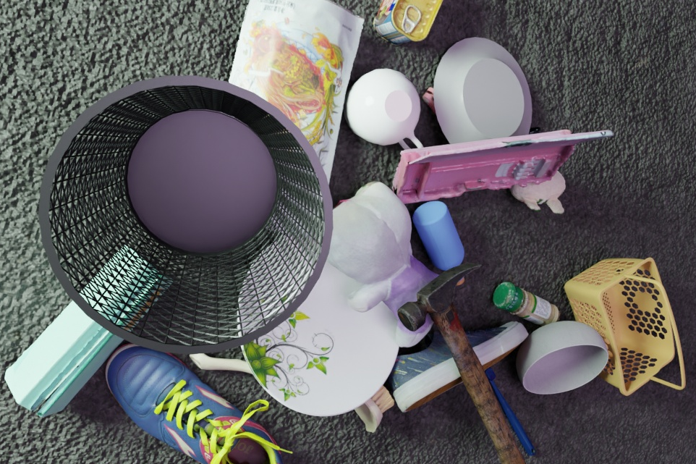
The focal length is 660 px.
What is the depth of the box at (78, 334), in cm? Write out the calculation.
Opposite edges: (151, 266), (20, 405)
Actual size across the view ≈ 20.4 cm
Apparent size = √((151 − 20)² + (405 − 266)²) = 191 px
Distance = focal length × actual size / apparent size = 660 × 20.4 / 191 = 70.5 cm
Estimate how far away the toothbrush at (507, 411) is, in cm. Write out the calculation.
Opposite edges: (486, 369), (532, 455)
Actual size across the view ≈ 15.0 cm
Apparent size = √((532 − 486)² + (455 − 369)²) = 98 px
Distance = focal length × actual size / apparent size = 660 × 15.0 / 98 = 101.0 cm
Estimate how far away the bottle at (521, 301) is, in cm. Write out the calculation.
Opposite edges: (494, 289), (557, 320)
Actual size across the view ≈ 10.4 cm
Apparent size = √((557 − 494)² + (320 − 289)²) = 70 px
Distance = focal length × actual size / apparent size = 660 × 10.4 / 70 = 98.1 cm
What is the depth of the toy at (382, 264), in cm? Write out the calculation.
Opposite edges: (342, 200), (416, 344)
Actual size across the view ≈ 20.2 cm
Apparent size = √((416 − 342)² + (344 − 200)²) = 162 px
Distance = focal length × actual size / apparent size = 660 × 20.2 / 162 = 82.3 cm
